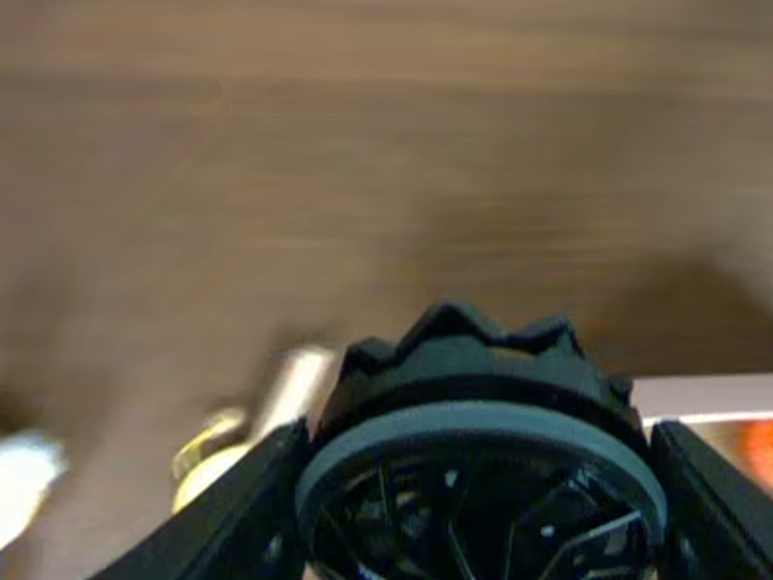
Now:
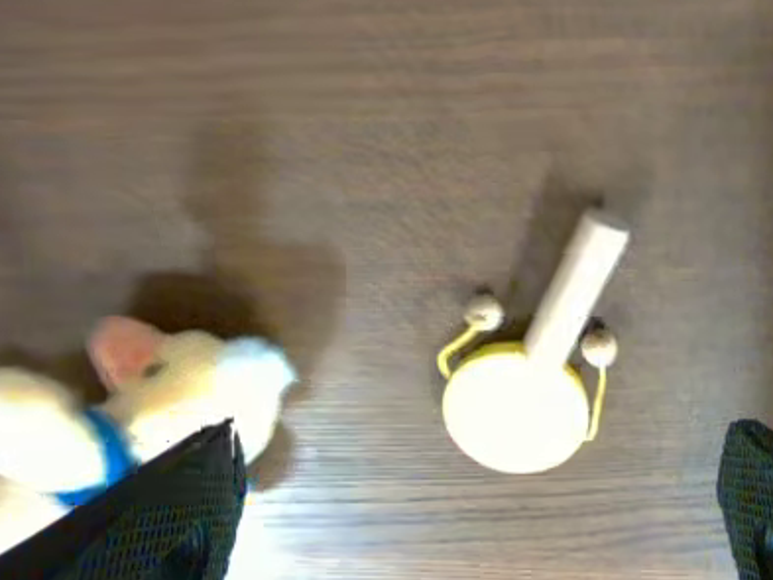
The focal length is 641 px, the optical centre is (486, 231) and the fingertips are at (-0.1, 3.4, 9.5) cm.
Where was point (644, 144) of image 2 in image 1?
[344, 304]
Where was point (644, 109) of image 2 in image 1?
[343, 281]
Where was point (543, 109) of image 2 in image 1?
[276, 280]
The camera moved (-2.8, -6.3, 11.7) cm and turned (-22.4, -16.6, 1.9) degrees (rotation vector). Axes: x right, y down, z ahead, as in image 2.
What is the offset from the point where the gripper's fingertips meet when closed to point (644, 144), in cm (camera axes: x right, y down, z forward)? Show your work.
Same point in image 1: (344, 304)
Lens distortion: small
With the camera's turn undone = (344, 304) rotated by (22.4, 16.6, -1.9) degrees = (531, 49)
Shift in x = 531 − 644 = -113 px
Pixels from centre = 531 − 486 = 45 px
Depth = (focal length × move right − pixels from centre × move ahead) ÷ shift = (641 × (-2.8) − 45 × 11.7) ÷ (-113) = (-1794.8 − 526.5) ÷ (-113) = -2321.3 ÷ (-113) = 20.5 cm
Right of the camera = (x − centre x) × depth ÷ focal length = (644 − 486) × 20.5 ÷ 641 = 5.1 cm
Down from the camera = (y − centre y) × depth ÷ focal length = (144 − 231) × 20.5 ÷ 641 = -2.8 cm
Offset = (right, down, depth) − fingertips = (5.1, -2.8, 20.5) − (-0.1, 3.4, 9.5) = (5.2, -6.2, 11.0) cm
Between the fingers? no
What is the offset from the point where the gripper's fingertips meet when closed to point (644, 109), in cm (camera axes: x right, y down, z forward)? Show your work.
Same point in image 1: (343, 281)
Lens distortion: small
With the camera's turn undone = (343, 281) rotated by (22.4, 16.6, -1.9) degrees = (529, 25)
Shift in x = 529 − 644 = -115 px
Pixels from centre = 529 − 486 = 43 px
Depth = (focal length × move right − pixels from centre × move ahead) ÷ shift = (641 × (-2.8) − 43 × 11.7) ÷ (-115) = (-1794.8 − 503.1) ÷ (-115) = -2297.9 ÷ (-115) = 20.0 cm
Right of the camera = (x − centre x) × depth ÷ focal length = (644 − 486) × 20.0 ÷ 641 = 4.9 cm
Down from the camera = (y − centre y) × depth ÷ focal length = (109 − 231) × 20.0 ÷ 641 = -3.8 cm
Offset = (right, down, depth) − fingertips = (4.9, -3.8, 20.0) − (-0.1, 3.4, 9.5) = (5.0, -7.2, 10.5) cm
Between the fingers? no
